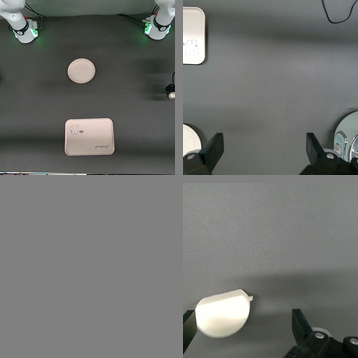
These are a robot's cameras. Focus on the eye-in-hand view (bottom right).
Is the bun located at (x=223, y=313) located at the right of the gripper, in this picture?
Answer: no
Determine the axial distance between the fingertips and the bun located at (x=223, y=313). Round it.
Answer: Only counting the approach direction, the bun located at (x=223, y=313) is forward of the fingertip plane by 2 centimeters.
